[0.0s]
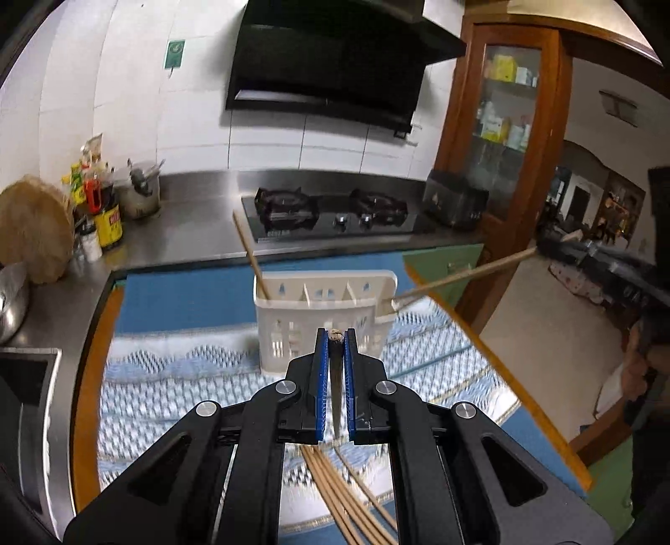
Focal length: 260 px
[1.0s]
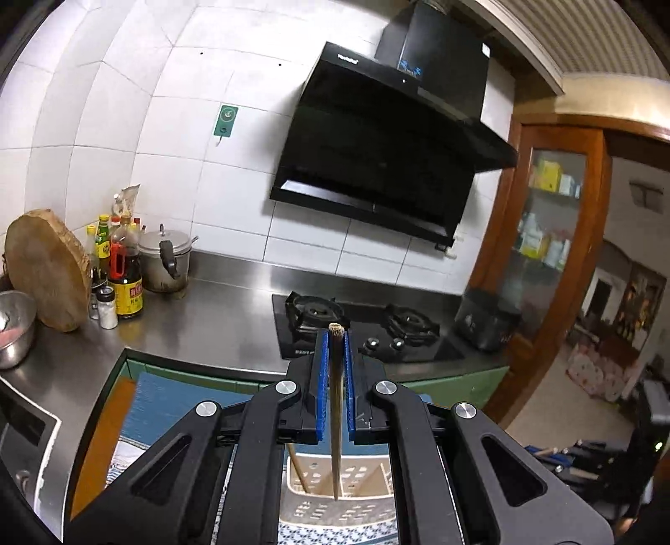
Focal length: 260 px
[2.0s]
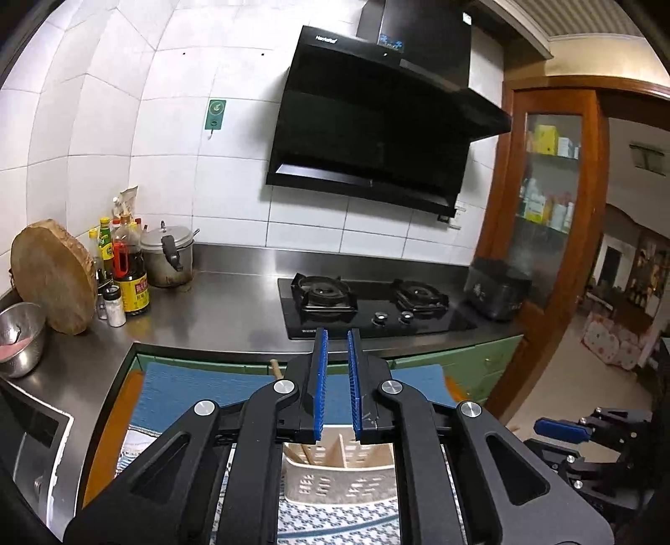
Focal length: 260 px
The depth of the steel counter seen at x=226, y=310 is 76 cm.
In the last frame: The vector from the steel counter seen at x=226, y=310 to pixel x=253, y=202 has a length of 46 cm.
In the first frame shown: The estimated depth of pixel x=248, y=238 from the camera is 75 cm.
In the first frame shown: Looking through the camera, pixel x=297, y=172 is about 111 cm away.
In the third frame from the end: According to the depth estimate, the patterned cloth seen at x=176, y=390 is 29 cm from the camera.
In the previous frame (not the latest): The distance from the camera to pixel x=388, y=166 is 97 cm.
